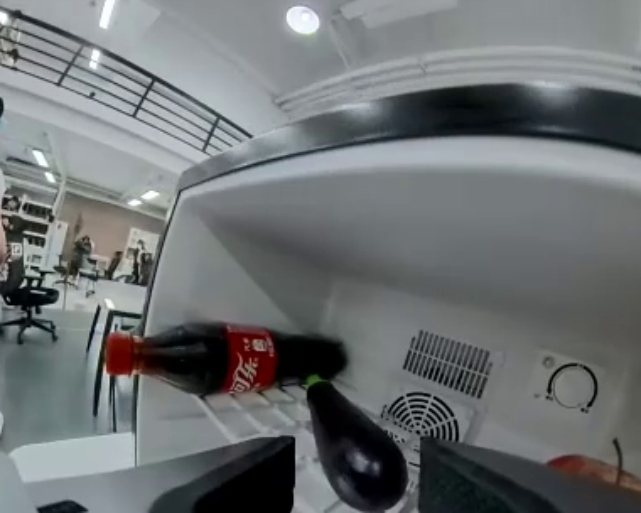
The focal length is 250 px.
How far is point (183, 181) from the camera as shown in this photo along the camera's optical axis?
0.701ft

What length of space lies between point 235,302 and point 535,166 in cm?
24.8

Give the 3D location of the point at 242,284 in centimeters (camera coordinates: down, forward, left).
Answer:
(2.6, 24.9, 7.7)

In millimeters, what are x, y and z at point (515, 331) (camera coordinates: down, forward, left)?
(61, 181, -173)

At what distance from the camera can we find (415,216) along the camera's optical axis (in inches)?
3.79

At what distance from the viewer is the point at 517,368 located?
169 mm

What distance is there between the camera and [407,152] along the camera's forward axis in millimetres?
69

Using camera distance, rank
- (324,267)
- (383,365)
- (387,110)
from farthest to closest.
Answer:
(324,267), (383,365), (387,110)

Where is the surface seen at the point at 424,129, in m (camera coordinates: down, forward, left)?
(-0.037, 0.067, -0.028)

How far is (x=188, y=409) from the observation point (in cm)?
21.1

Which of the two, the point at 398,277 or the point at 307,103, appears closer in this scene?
the point at 398,277

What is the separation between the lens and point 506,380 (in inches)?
6.73

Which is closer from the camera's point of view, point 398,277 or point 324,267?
point 398,277

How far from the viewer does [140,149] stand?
3.547 meters

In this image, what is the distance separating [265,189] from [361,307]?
0.674 ft

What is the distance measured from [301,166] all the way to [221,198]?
0.088 meters

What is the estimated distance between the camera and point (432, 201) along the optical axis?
80mm

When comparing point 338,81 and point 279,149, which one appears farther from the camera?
point 338,81

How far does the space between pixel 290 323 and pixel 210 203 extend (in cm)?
16.5

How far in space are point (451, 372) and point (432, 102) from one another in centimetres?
22.8

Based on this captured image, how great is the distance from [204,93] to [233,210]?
4987 millimetres

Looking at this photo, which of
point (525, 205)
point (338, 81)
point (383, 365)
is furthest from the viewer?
point (338, 81)

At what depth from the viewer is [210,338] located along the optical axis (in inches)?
7.16
